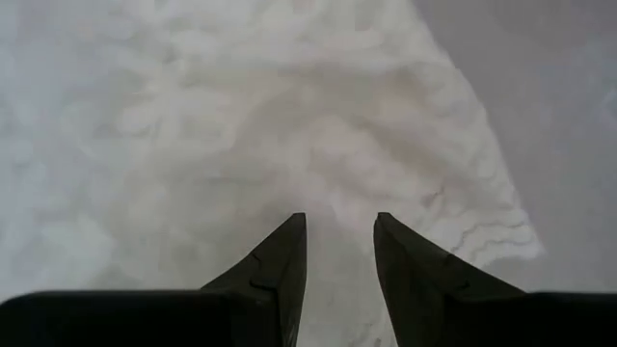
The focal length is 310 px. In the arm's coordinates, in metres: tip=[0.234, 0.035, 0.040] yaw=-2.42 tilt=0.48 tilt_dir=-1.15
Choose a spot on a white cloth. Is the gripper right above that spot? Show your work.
White cloth: pixel (208, 116)
Going straight down, the gripper lands at: (319, 222)
Gap right in the image ~ -0.051 m
Gap up in the image ~ 0.048 m
Image right, in the arm's axes = (cos(yaw), sin(yaw)) = (cos(-2.42), sin(-2.42)) = (-0.751, -0.661)
Image up, in the arm's axes = (-sin(yaw), cos(yaw)) = (0.661, -0.751)
Move = gap right * image right + gap up * image up = -0.051 * (-0.751, -0.661) + 0.048 * (0.661, -0.751) = (0.070, -0.002) m
Target = tip + move = (0.234, 0.035) + (0.070, -0.002) = (0.304, 0.033) m
Length of the move = sqrt(0.070**2 + (-0.002)**2) = 0.070 m
Lined up (within 0.02 m)? 0.070 >= 0.02, so no
